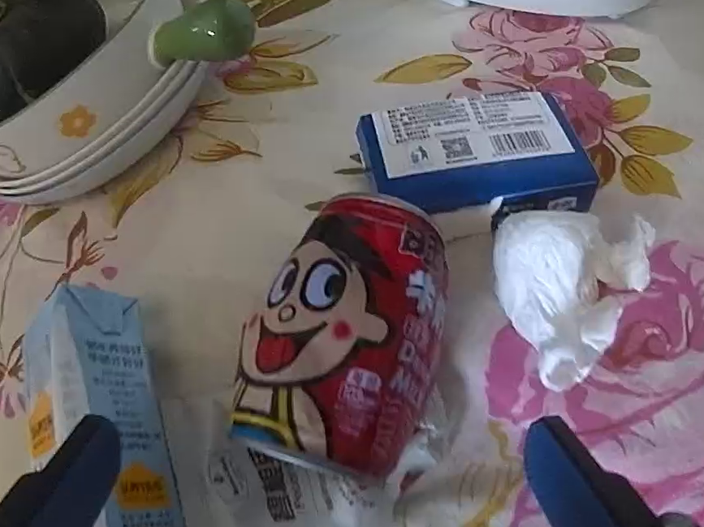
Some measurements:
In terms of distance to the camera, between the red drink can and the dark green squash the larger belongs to the dark green squash.
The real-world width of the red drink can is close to 2.2 inches.
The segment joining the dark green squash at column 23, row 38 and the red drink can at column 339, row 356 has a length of 8.0 inches.
